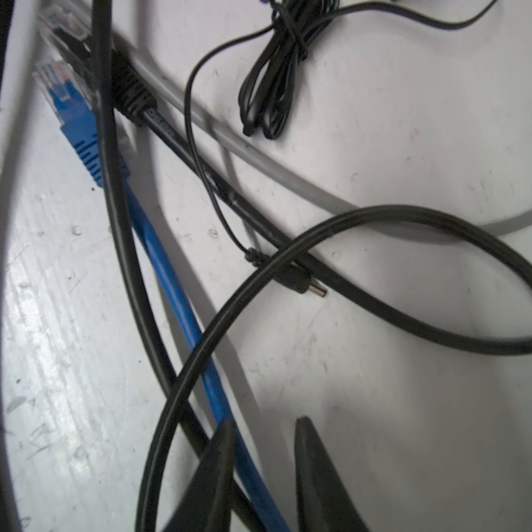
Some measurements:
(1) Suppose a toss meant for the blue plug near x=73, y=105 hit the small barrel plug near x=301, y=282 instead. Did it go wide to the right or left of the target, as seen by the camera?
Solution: right
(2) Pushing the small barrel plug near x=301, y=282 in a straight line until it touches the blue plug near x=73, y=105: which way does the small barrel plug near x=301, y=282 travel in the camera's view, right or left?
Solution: left
